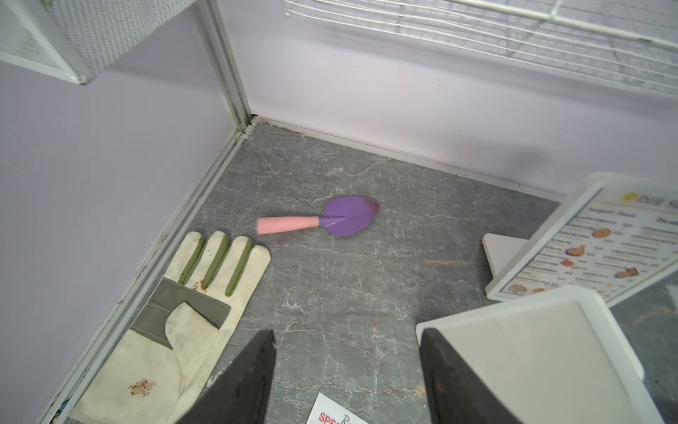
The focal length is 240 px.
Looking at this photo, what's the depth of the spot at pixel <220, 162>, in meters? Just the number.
0.487
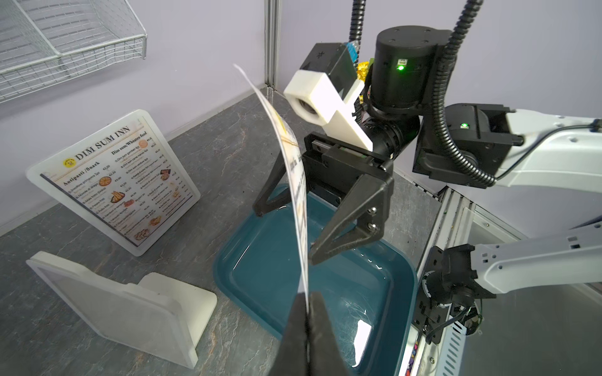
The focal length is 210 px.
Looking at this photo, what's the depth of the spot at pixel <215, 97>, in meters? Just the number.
0.702
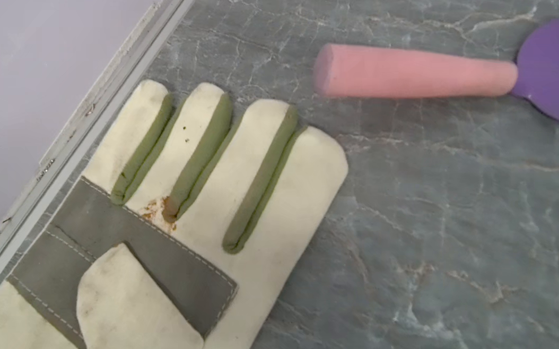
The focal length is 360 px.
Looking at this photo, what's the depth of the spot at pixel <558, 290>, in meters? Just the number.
0.190
